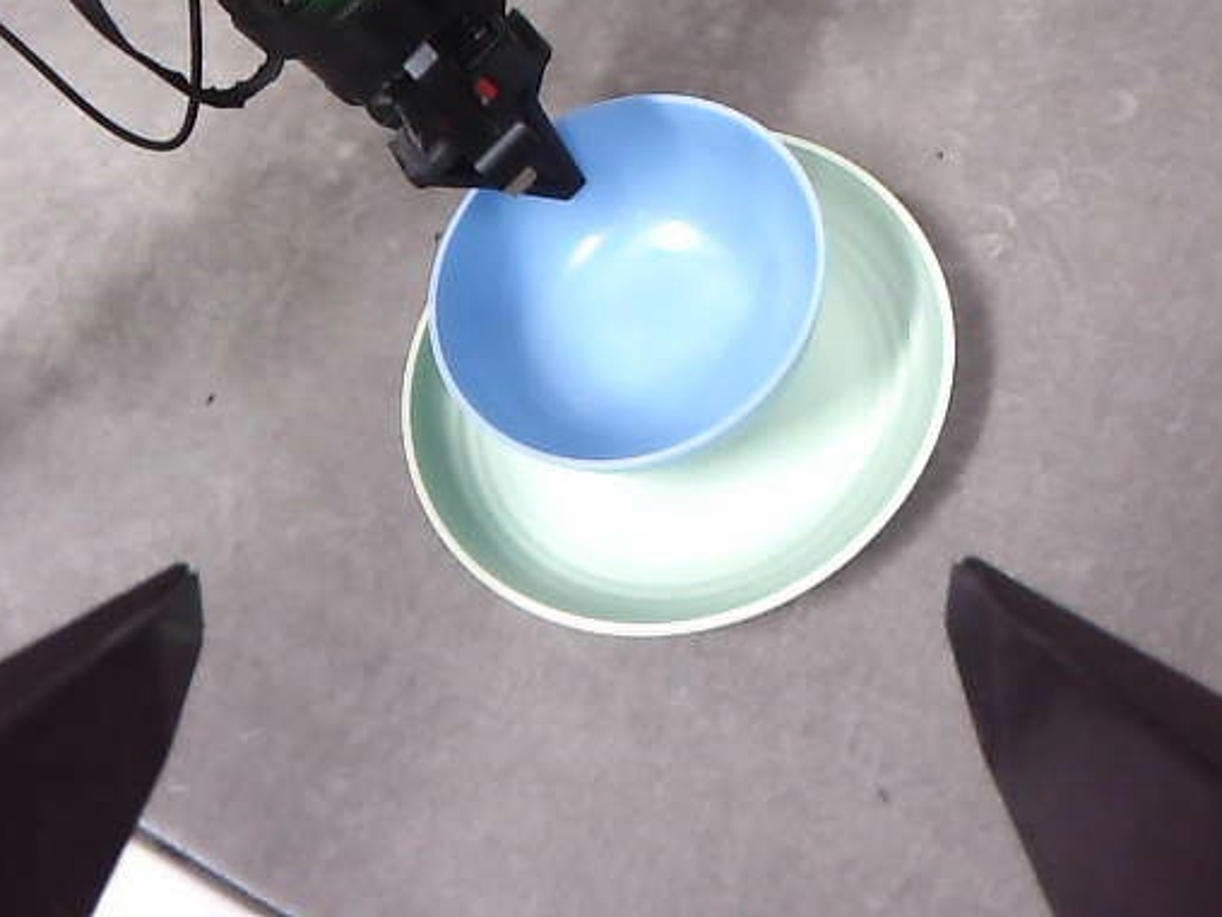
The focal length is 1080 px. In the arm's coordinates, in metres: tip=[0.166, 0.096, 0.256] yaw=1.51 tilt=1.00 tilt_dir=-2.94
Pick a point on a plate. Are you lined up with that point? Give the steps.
Plate: pixel (869, 424)
Going straight down, the gripper lands at: (878, 873)
Offset right in the picture ≈ 0.019 m
Offset up in the picture ≈ 0.137 m
Picture right, in the arm's axes = (cos(yaw), sin(yaw)) = (cos(1.51), sin(1.51)) = (0.061, 0.998)
Picture up, in the arm's axes = (-sin(yaw), cos(yaw)) = (-0.998, 0.061)
Move = offset right × picture right + offset up × picture up = 0.019 × (0.061, 0.998) + 0.137 × (-0.998, 0.061) = (-0.136, 0.027) m
Goal = tip + move = (0.166, 0.096) + (-0.136, 0.027) = (0.030, 0.123) m
Distance to move = √((-0.136)² + 0.027²) = 0.139 m
Lined up (within 0.02 m)? 0.139 ≥ 0.02, so no
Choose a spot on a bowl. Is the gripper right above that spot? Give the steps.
Bowl: pixel (629, 277)
Going straight down, the gripper lands at: (878, 873)
Offset right in the picture ≈ -0.059 m
Offset up in the picture ≈ 0.204 m
Picture right, in the arm's axes = (cos(yaw), sin(yaw)) = (cos(1.51), sin(1.51)) = (0.061, 0.998)
Picture up, in the arm's axes = (-sin(yaw), cos(yaw)) = (-0.998, 0.061)
Move = offset right × picture right + offset up × picture up = -0.059 × (0.061, 0.998) + 0.204 × (-0.998, 0.061) = (-0.207, -0.046) m
Goal = tip + move = (0.166, 0.096) + (-0.207, -0.046) = (-0.041, 0.050) m
Distance to move = √((-0.207)² + (-0.046)²) = 0.212 m
Lined up (within 0.02 m)? 0.212 ≥ 0.02, so no
